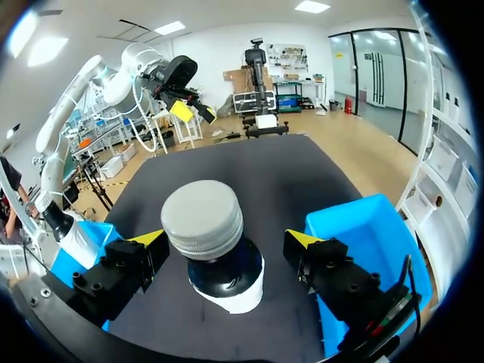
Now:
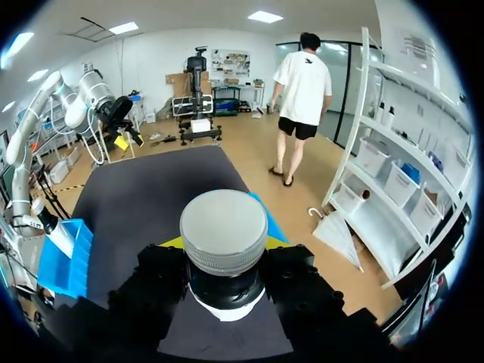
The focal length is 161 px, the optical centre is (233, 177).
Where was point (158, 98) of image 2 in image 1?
[217, 96]
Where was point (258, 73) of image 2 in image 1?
[316, 68]
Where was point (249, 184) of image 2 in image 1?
hidden
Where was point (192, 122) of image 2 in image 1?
[257, 117]
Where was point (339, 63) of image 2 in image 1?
[392, 53]
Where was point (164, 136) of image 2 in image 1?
[227, 133]
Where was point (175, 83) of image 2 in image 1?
[234, 80]
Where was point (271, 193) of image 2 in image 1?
hidden
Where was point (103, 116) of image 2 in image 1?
[155, 82]
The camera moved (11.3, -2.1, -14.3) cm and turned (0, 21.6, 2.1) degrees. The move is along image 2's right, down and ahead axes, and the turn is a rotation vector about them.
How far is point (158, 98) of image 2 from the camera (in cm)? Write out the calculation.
Same point in image 1: (217, 96)
Lens distortion: too large to triangulate
Depth ≈ 338.8 cm
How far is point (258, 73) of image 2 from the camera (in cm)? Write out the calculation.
Same point in image 1: (316, 68)
Lens distortion: too large to triangulate
Depth ≈ 396.5 cm
